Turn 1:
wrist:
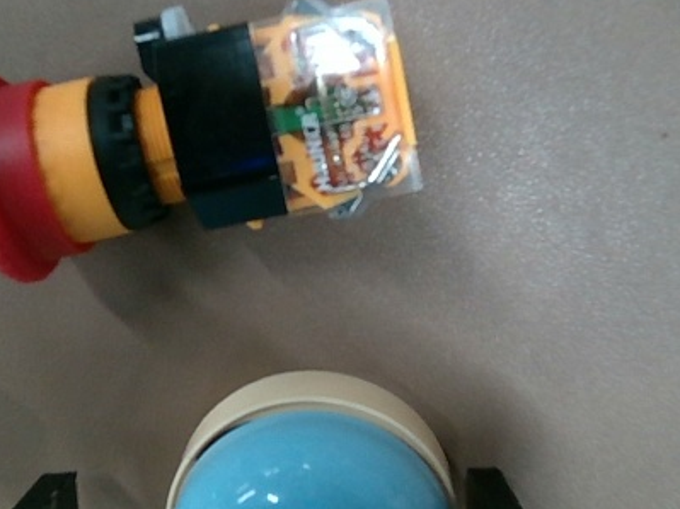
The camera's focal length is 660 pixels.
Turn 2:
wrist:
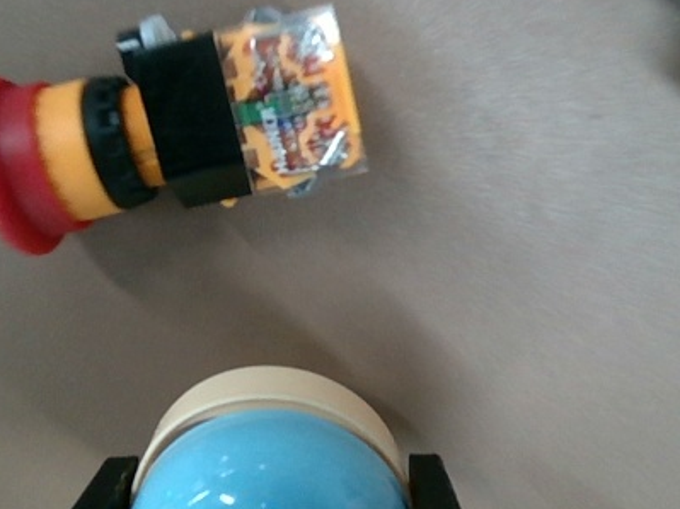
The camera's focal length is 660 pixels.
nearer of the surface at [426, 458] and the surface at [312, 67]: the surface at [312, 67]
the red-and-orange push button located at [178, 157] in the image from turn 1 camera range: 4.2 inches
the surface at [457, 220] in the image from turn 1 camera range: 5.4 inches
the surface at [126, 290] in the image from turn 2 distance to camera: 6.4 inches
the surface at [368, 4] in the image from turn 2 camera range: 5.7 inches
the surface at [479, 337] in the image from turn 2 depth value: 6.5 inches
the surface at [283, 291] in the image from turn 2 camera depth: 6.4 inches
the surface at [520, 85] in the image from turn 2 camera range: 5.9 inches
